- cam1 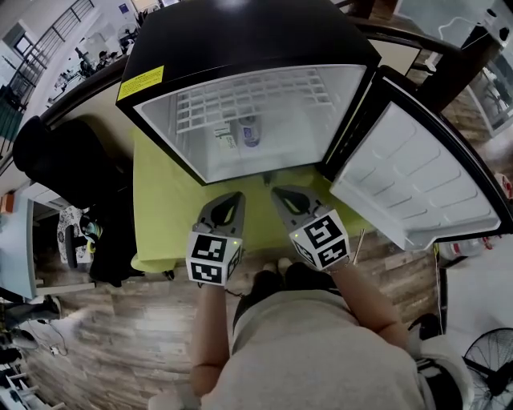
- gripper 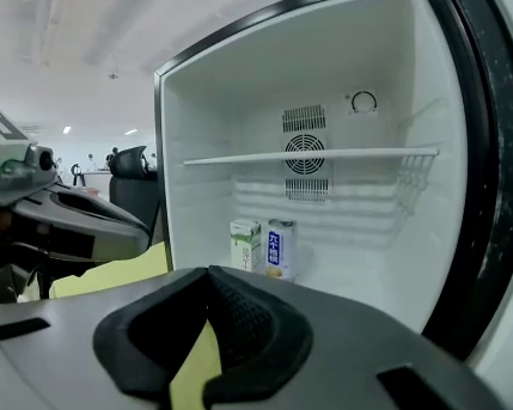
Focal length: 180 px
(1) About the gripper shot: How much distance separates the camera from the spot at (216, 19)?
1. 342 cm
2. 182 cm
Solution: 2
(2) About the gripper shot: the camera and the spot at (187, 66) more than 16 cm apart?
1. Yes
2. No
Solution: 1
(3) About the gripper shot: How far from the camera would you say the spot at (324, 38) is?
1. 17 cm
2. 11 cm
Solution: 1
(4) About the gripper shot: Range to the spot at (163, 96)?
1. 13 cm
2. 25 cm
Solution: 2
